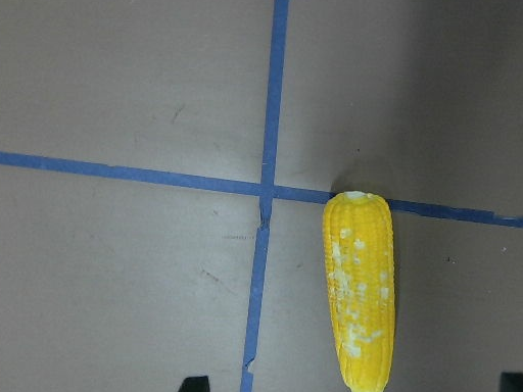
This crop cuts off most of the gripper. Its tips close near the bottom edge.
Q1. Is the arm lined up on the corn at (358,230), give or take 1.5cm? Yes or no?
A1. no

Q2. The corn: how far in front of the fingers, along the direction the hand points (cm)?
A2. 16cm

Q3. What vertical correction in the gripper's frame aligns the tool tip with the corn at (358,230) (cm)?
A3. up: 3cm

